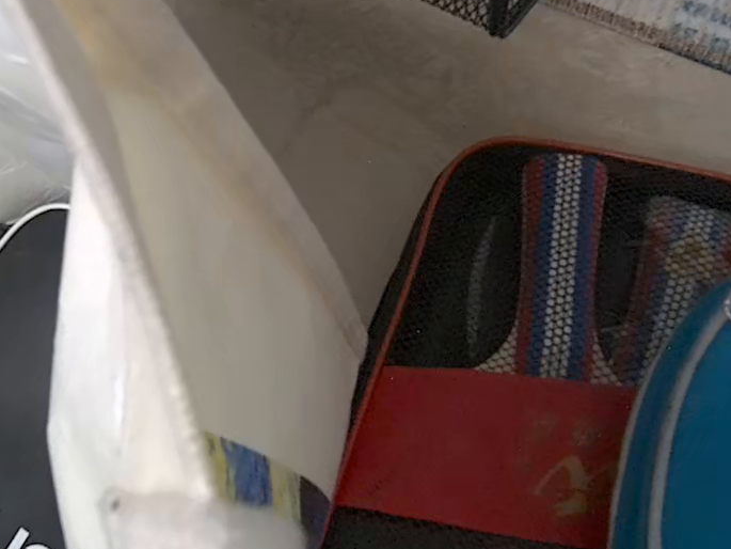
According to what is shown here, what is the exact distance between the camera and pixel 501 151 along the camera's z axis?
0.361 meters

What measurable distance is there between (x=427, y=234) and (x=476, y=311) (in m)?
0.042

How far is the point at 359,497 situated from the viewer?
27.3 cm

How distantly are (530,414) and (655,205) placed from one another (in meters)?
0.113

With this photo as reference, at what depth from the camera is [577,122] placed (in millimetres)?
414

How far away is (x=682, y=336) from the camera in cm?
26.6

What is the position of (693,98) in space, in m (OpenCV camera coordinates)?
(0.158, -0.082, 0.420)

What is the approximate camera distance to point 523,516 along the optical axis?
27.6 cm

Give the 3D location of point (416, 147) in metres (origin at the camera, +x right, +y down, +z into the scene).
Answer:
(0.023, -0.063, 0.412)

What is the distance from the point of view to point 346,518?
27.3 centimetres

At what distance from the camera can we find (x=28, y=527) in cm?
24.1

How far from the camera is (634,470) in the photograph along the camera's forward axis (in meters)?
0.250

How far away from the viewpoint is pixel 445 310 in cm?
31.8

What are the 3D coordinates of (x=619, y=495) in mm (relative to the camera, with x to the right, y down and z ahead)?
(76, 65, 250)
